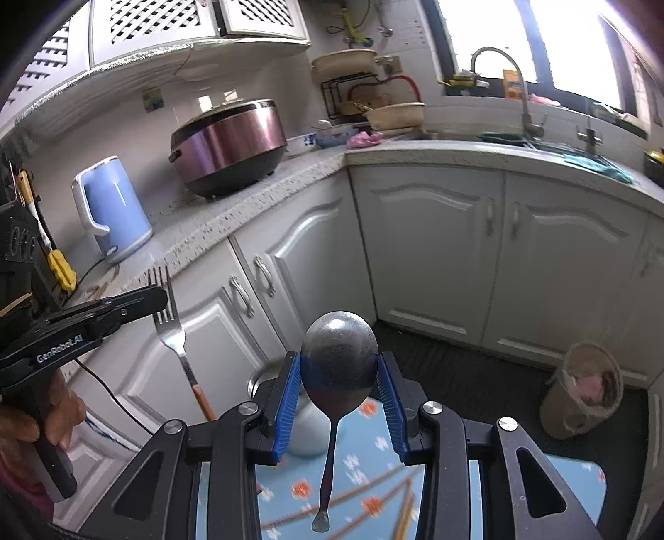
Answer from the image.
From where the camera is, is point (367,161) the more distant one compared to the fork at (172,328)? Reply YES or NO. YES
Identify the one closer to the camera: the blue flowered table at (365,465) or the spoon at (338,353). the spoon
How far into the scene is point (341,325), counting from the camera? 12.3 cm
